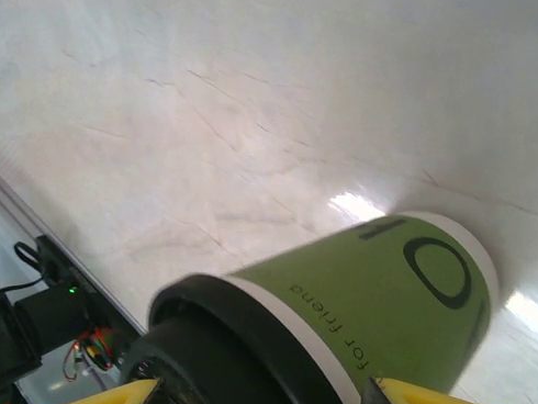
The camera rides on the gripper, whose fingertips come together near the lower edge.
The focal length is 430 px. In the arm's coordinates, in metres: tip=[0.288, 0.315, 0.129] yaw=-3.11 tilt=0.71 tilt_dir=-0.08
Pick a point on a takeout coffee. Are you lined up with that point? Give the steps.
Takeout coffee: pixel (383, 292)
Going straight down, the gripper lands at: (264, 401)
Gap right in the picture ≈ 0.003 m
Gap up in the picture ≈ 0.007 m
Picture right, in the arm's axes = (cos(yaw), sin(yaw)) = (cos(-3.11), sin(-3.11)) = (-1.000, -0.032)
Picture up, in the arm's axes = (-sin(yaw), cos(yaw)) = (0.032, -1.000)
Move = gap right * picture right + gap up * picture up = 0.003 * (-1.000, -0.032) + 0.007 * (0.032, -1.000) = (-0.003, -0.007) m
New position = tip + move = (0.288, 0.315) + (-0.003, -0.007) = (0.285, 0.308) m
Distance to move = sqrt((-0.003)^2 + (-0.007)^2) = 0.008 m
Lined up (within 0.02 m)? 0.008 < 0.02, so yes
